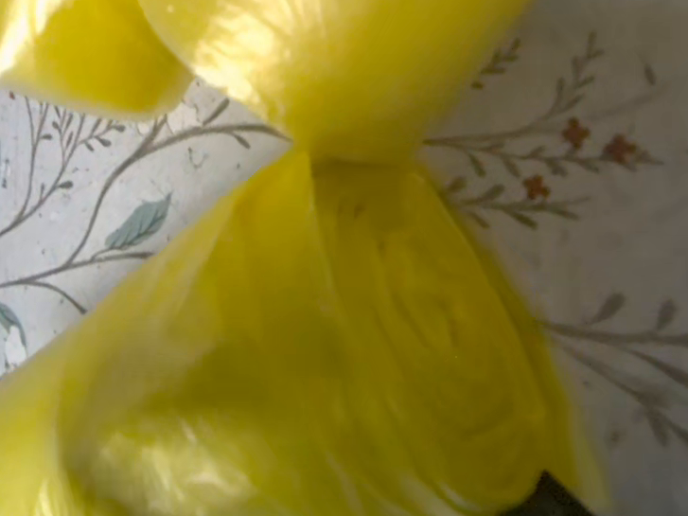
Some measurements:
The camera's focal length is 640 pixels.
1. does the camera sit more than 60 mm from the lone yellow roll at <273, 405>
Reply YES or NO.
YES
2. Say the depth of the surface at <398, 471>. No need to be exact.
About 91 mm
3. how far away is the surface at <587, 136> from the camera in this shot
No need to be exact.
About 106 mm
4. How far is the surface at <363, 462> from me, looking through this camera? No need to be exact.
About 91 mm
5. Camera distance of the surface at <455, 58>? No need to be exact.
About 82 mm
